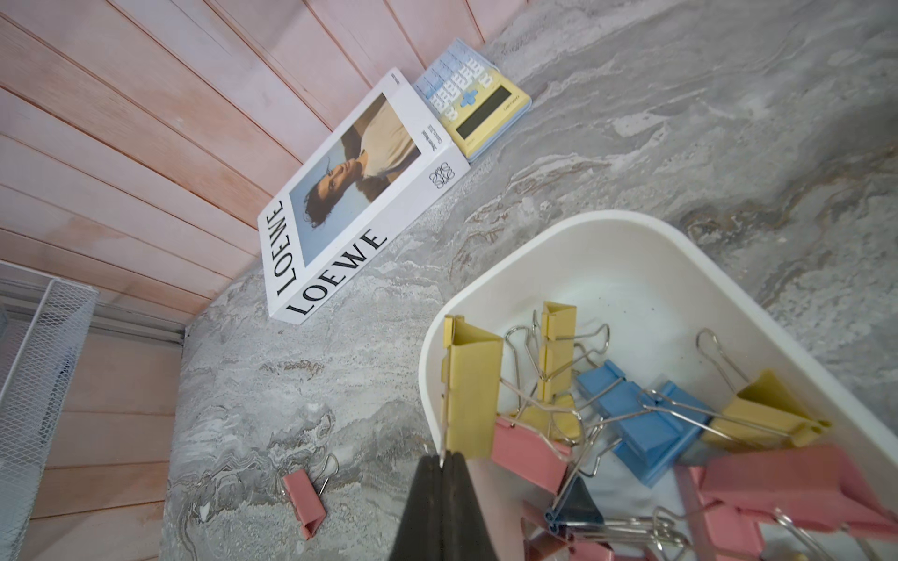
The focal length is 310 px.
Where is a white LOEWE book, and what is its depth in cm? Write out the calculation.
Location: (388, 162)
Opposite edges: (264, 273), (434, 116)
Apparent size = √((434 − 264)² + (273 − 116)²) = 231 px
True size ≈ 26.1 cm
Depth = focal length × true size ÷ apparent size = 310 × 26.1 ÷ 231 = 35.0 cm
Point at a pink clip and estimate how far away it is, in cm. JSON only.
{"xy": [304, 497], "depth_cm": 28.2}
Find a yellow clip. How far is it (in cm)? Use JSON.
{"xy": [550, 363], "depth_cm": 17.7}
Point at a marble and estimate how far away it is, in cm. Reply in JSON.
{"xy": [712, 115], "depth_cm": 21.6}
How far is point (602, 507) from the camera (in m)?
0.181
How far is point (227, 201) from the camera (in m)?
0.447
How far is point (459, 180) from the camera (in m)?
0.319
